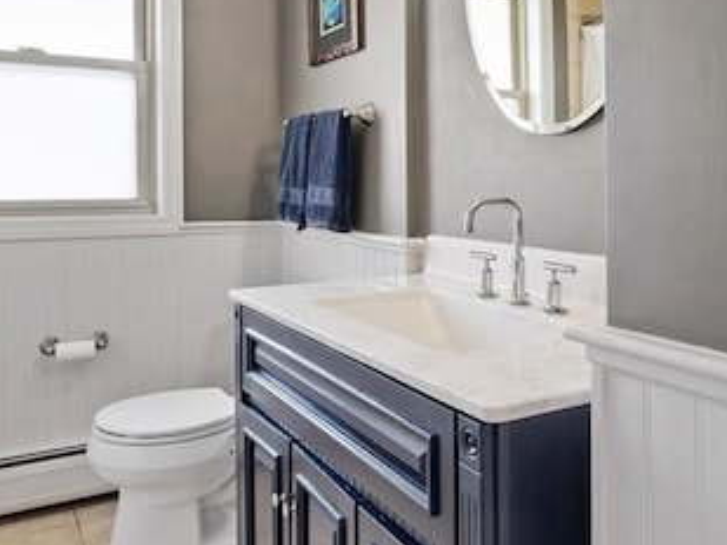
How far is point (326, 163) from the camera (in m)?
2.215
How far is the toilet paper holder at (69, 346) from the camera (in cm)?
243.4
